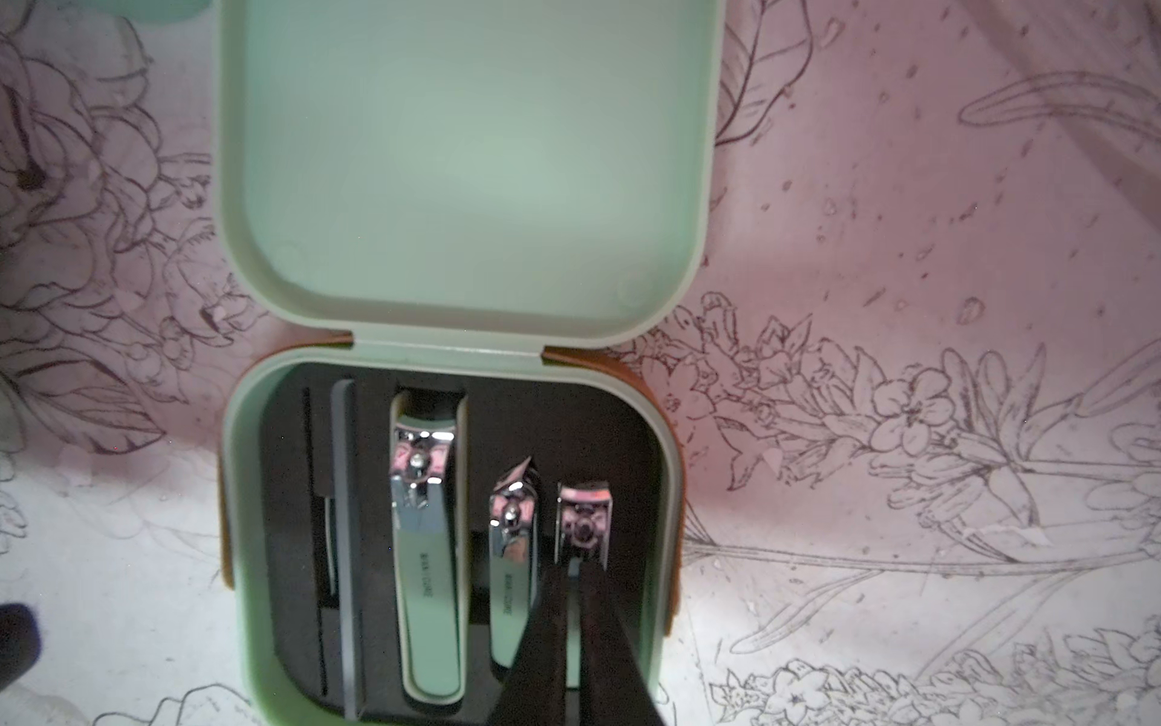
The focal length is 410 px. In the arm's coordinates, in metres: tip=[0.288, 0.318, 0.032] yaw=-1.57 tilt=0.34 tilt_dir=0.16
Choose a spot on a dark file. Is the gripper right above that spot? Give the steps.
Dark file: pixel (346, 533)
Going straight down, the gripper lands at: (574, 586)
Offset right in the image ≈ -0.059 m
Offset up in the image ≈ 0.006 m
Image right, in the arm's axes = (cos(yaw), sin(yaw)) = (cos(-1.57), sin(-1.57)) = (0.001, -1.000)
Image up, in the arm's axes = (-sin(yaw), cos(yaw)) = (1.000, 0.001)
Move = offset right × image right + offset up × image up = -0.059 × (0.001, -1.000) + 0.006 × (1.000, 0.001) = (0.006, 0.059) m
Goal = tip + move = (0.288, 0.318) + (0.006, 0.059) = (0.294, 0.377) m
Length of the move = √(0.006² + 0.059²) = 0.059 m
Lined up (within 0.02 m)? 0.059 ≥ 0.02, so no
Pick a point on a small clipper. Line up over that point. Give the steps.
Small clipper: pixel (583, 514)
Going straight down, the gripper lands at: (574, 586)
Offset right in the image ≈ 0.002 m
Offset up in the image ≈ 0.014 m
Image right, in the arm's axes = (cos(yaw), sin(yaw)) = (cos(-1.57), sin(-1.57)) = (0.001, -1.000)
Image up, in the arm's axes = (-sin(yaw), cos(yaw)) = (1.000, 0.001)
Move = offset right × image right + offset up × image up = 0.002 × (0.001, -1.000) + 0.014 × (1.000, 0.001) = (0.014, -0.002) m
Goal = tip + move = (0.288, 0.318) + (0.014, -0.002) = (0.302, 0.316) m
Length of the move = √(0.014² + (-0.002)²) = 0.014 m
Lined up before moving (within 0.02 m)? 0.014 < 0.02, so yes
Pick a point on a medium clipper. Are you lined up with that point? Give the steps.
Medium clipper: pixel (511, 553)
Going straight down, the gripper lands at: (574, 586)
Offset right in the image ≈ -0.016 m
Offset up in the image ≈ 0.003 m
Image right, in the arm's axes = (cos(yaw), sin(yaw)) = (cos(-1.57), sin(-1.57)) = (0.001, -1.000)
Image up, in the arm's axes = (-sin(yaw), cos(yaw)) = (1.000, 0.001)
Move = offset right × image right + offset up × image up = -0.016 × (0.001, -1.000) + 0.003 × (1.000, 0.001) = (0.003, 0.016) m
Goal = tip + move = (0.288, 0.318) + (0.003, 0.016) = (0.291, 0.334) m
Length of the move = √(0.003² + 0.016²) = 0.016 m
Lined up (within 0.02 m)? 0.016 < 0.02, so yes
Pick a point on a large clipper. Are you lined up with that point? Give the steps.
Large clipper: pixel (429, 567)
Going straight down, the gripper lands at: (574, 586)
Offset right in the image ≈ -0.037 m
Offset up in the image ≈ -0.001 m
Image right, in the arm's axes = (cos(yaw), sin(yaw)) = (cos(-1.57), sin(-1.57)) = (0.001, -1.000)
Image up, in the arm's axes = (-sin(yaw), cos(yaw)) = (1.000, 0.001)
Move = offset right × image right + offset up × image up = -0.037 × (0.001, -1.000) + (-0.001) × (1.000, 0.001) = (-0.001, 0.037) m
Goal = tip + move = (0.288, 0.318) + (-0.001, 0.037) = (0.287, 0.355) m
Length of the move = √((-0.001)² + 0.037²) = 0.037 m
Lined up (within 0.02 m)? 0.037 ≥ 0.02, so no
